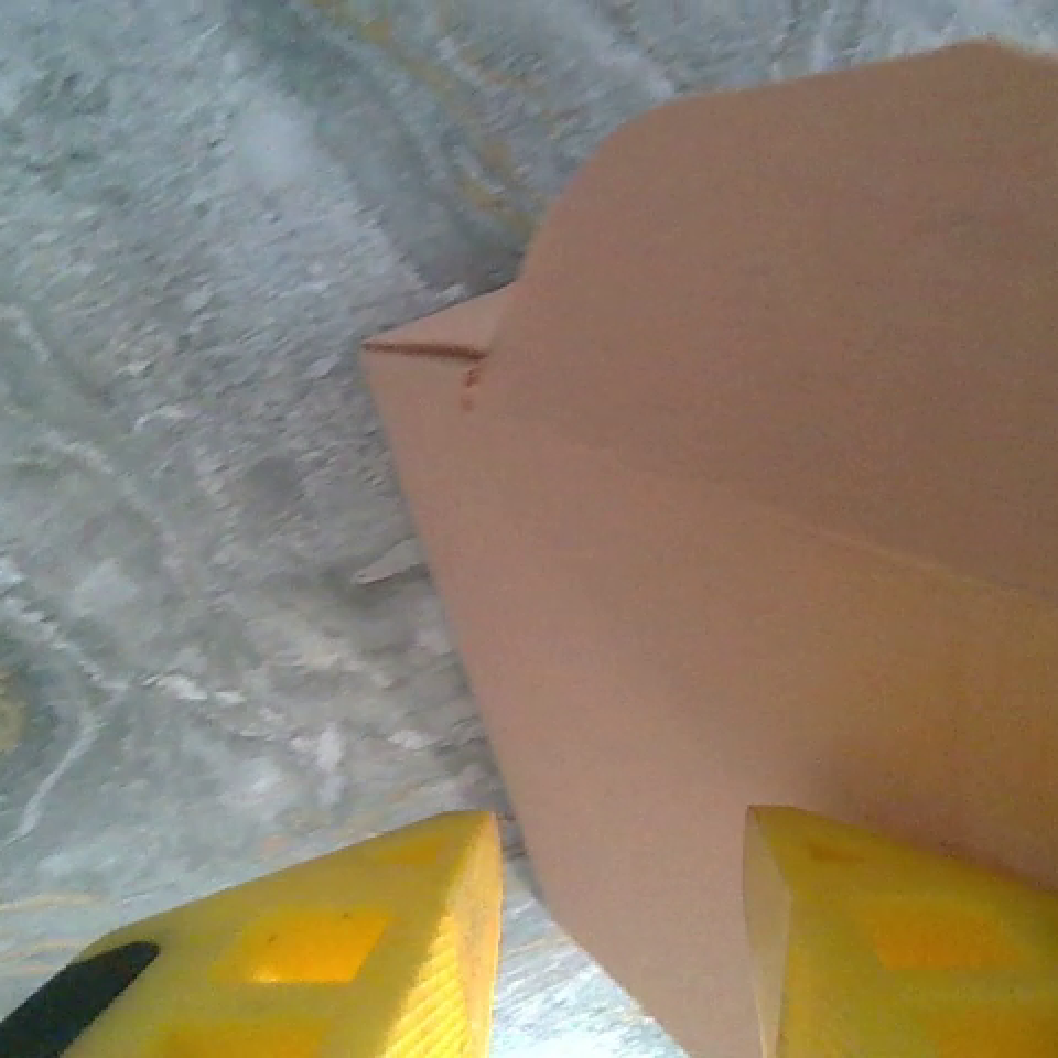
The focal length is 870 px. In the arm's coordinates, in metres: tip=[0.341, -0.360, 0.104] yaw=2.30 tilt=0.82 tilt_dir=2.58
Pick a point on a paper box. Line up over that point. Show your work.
Paper box: pixel (880, 554)
Spot straight below the gripper: (270, 649)
Error right in the picture ≈ 0.002 m
Error up in the picture ≈ 0.038 m
Picture right, in the arm's axes = (cos(yaw), sin(yaw)) = (cos(2.30), sin(2.30)) = (-0.666, 0.746)
Picture up, in the arm's axes = (-sin(yaw), cos(yaw)) = (-0.746, -0.666)
Move = error right * picture right + error up * picture up = 0.002 * (-0.666, 0.746) + 0.038 * (-0.746, -0.666) = (-0.030, -0.024) m
Goal = tip + move = (0.341, -0.360) + (-0.030, -0.024) = (0.311, -0.384) m
Distance to move = sqrt((-0.030)^2 + (-0.024)^2) = 0.038 m
Already lined up (within 0.02 m)? 0.038 >= 0.02, so no
